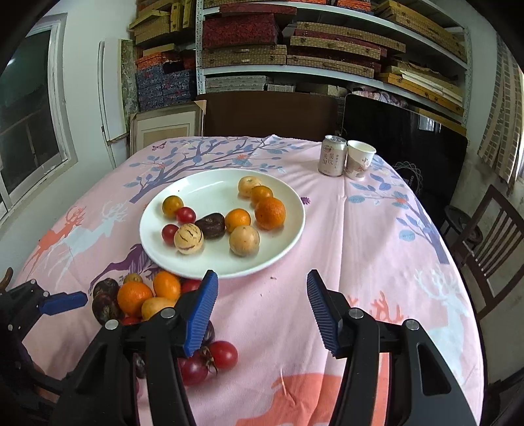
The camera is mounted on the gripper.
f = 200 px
the orange at (270, 210) width (cm): 4.5
the orange at (270, 210) ↔ the metal can at (333, 148) distance (cm): 26.1
